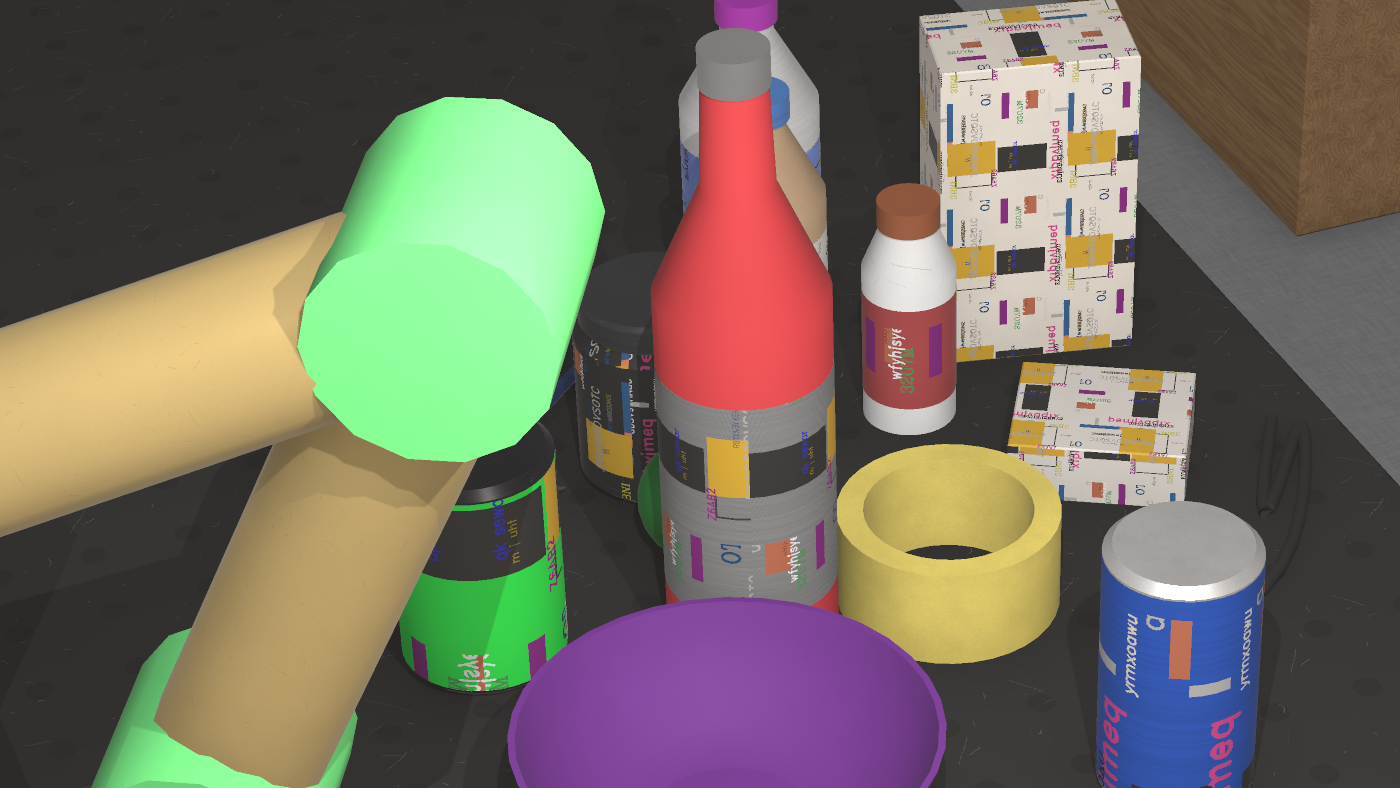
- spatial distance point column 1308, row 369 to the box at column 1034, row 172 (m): 1.18
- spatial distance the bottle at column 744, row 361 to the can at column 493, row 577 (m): 0.16
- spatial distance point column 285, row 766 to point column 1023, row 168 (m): 0.62
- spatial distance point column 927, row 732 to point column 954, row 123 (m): 0.35
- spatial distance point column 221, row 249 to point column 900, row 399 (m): 0.39
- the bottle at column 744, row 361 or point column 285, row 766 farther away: bottle at column 744, row 361
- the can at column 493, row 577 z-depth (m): 1.63
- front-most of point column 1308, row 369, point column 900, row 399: point column 900, row 399
